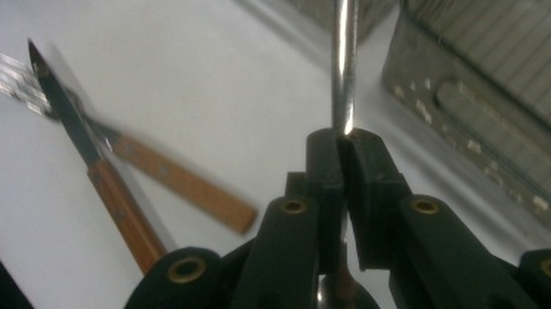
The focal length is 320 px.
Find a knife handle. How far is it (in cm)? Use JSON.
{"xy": [139, 237], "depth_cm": 18.2}
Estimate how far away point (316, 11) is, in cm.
20.5
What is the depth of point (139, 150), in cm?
19.4
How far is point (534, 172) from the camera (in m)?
0.146
